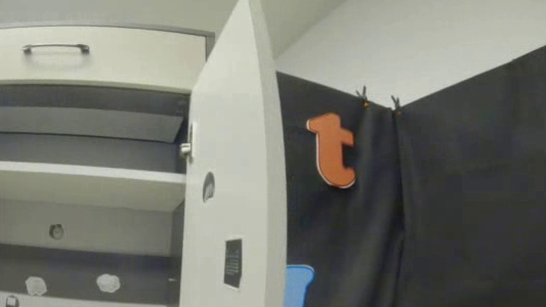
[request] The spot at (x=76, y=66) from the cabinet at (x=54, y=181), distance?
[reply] 21.7 cm
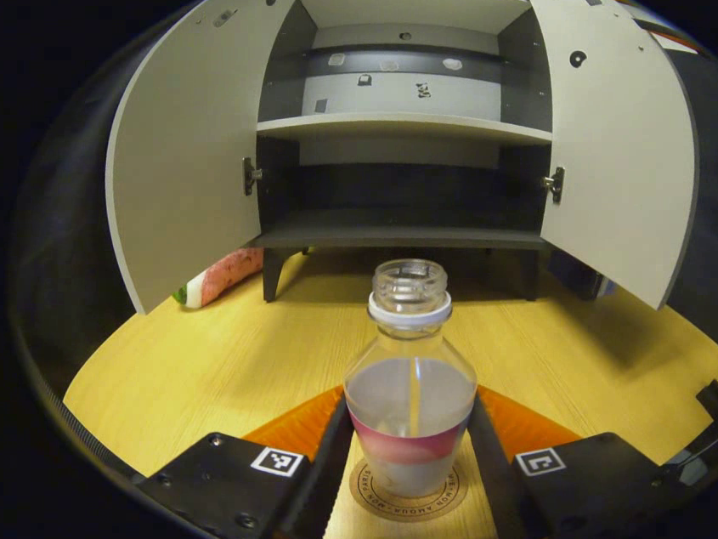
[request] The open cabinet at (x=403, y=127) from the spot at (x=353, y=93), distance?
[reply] 27.9 cm
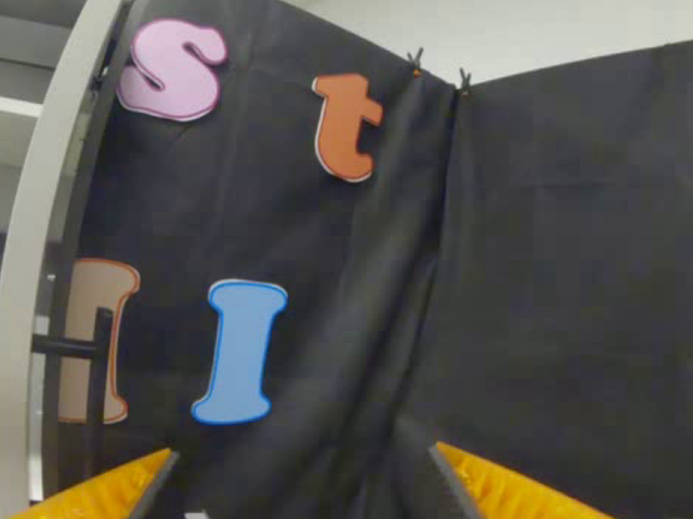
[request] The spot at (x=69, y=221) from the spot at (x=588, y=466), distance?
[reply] 97.1 cm
